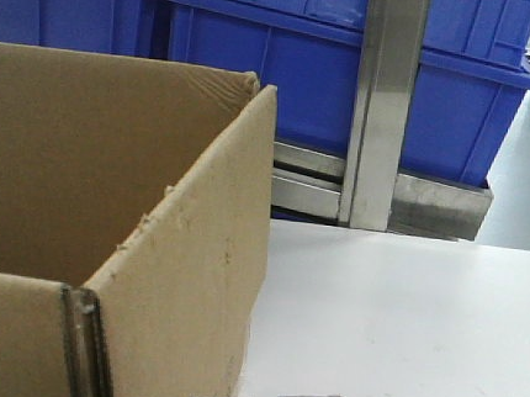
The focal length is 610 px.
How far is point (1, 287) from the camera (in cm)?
17.1
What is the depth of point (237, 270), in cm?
37.1
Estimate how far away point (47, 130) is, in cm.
44.1
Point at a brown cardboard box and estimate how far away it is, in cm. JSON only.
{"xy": [37, 349], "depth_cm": 17.8}
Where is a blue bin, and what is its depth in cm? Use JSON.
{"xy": [467, 98], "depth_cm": 78.1}
